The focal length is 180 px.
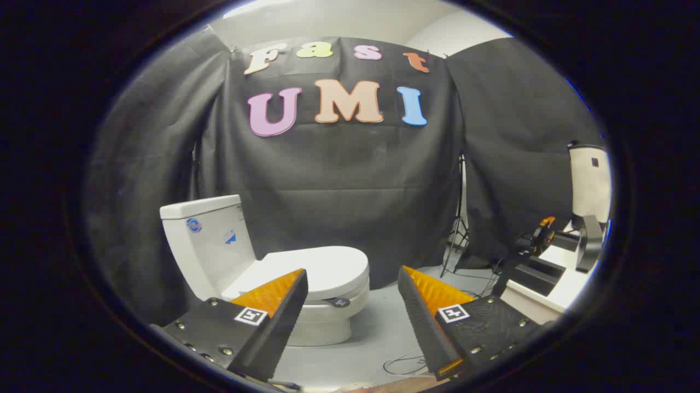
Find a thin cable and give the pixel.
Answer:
[402,364]

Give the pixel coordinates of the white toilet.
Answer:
(262, 262)

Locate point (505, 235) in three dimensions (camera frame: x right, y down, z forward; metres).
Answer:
(0.919, 0.222, 0.785)

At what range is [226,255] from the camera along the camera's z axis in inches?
17.59

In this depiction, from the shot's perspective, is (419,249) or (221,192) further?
(419,249)

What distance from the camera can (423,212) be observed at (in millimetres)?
971

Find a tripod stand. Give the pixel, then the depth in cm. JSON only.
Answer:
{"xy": [458, 229], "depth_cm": 110.0}

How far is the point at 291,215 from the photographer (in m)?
0.86

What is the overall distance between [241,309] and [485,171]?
1.22 meters

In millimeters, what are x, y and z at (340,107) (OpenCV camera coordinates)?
(-75, -584, 821)

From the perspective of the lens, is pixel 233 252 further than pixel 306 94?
No

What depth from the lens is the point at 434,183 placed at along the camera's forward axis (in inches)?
37.63

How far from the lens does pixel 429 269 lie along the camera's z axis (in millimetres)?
1104

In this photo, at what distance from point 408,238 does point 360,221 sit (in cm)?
31.0

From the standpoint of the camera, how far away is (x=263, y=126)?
78.7 cm

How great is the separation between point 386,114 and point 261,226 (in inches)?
38.48

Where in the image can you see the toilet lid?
(322, 268)

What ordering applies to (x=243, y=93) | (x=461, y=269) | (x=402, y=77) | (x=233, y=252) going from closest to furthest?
(x=233, y=252)
(x=243, y=93)
(x=402, y=77)
(x=461, y=269)

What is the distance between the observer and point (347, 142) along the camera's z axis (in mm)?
865

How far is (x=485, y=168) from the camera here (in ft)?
2.84

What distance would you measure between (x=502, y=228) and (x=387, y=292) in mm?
837
